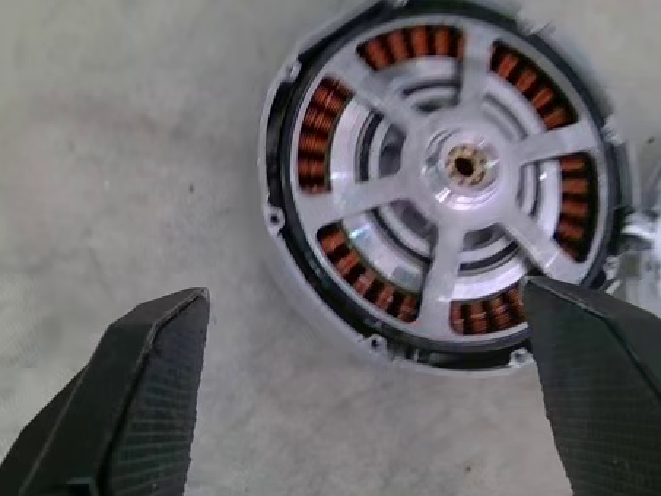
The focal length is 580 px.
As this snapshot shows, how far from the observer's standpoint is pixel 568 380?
86mm

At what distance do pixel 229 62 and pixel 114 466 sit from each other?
0.11 metres

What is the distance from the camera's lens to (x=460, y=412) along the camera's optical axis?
14.7 centimetres

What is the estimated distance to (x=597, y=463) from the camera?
3.02 inches

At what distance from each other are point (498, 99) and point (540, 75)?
14 mm

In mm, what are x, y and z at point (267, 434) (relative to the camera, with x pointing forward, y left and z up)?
(135, 15, -44)

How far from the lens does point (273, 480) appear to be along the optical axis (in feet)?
0.44

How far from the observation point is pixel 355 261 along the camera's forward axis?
0.449 feet

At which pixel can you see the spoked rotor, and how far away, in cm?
(453,178), 14.2 cm

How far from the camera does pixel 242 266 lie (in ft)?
0.46

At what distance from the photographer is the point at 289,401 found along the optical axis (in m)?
0.14

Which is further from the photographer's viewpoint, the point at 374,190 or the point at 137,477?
the point at 374,190

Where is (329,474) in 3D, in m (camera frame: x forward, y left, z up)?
(0.137, 0.000, -0.054)

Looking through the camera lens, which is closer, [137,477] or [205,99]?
[137,477]

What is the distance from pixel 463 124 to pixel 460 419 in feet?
0.24

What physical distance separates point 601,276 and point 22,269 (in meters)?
0.14

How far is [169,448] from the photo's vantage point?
79mm
